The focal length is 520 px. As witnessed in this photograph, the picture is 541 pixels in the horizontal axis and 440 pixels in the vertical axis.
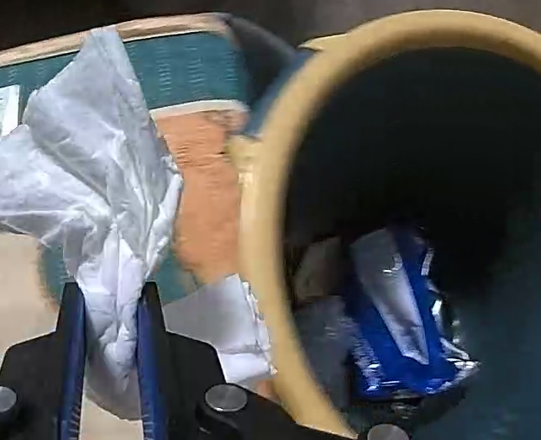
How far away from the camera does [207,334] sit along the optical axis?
13.8cm

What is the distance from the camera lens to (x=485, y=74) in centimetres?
29.1

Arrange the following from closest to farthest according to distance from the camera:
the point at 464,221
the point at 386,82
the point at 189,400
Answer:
the point at 189,400, the point at 386,82, the point at 464,221

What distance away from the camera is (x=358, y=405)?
40.7 cm

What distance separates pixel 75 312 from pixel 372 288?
0.33 meters

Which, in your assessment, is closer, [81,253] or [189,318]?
[81,253]

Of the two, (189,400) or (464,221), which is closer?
(189,400)

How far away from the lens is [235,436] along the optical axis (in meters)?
0.08

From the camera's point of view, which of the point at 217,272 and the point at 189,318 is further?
the point at 217,272

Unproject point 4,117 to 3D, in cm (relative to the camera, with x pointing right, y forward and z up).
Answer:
(-14.2, 24.9, 5.6)

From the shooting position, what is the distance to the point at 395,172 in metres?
0.39

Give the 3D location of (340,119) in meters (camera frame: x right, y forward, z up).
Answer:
(0.040, 0.280, 0.053)

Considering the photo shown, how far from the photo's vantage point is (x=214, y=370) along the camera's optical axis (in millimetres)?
93

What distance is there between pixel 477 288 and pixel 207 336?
0.38 m

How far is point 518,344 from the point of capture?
38.0cm

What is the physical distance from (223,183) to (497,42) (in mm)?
183

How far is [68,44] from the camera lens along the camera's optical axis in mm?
290

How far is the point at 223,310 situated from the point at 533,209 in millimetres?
304

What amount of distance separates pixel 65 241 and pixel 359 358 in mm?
336

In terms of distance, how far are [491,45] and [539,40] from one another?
34 mm

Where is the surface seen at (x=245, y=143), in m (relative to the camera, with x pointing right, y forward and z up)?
(-0.011, 0.240, 0.035)

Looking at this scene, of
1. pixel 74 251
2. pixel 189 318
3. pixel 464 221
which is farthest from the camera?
pixel 464 221

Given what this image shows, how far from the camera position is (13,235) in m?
0.25
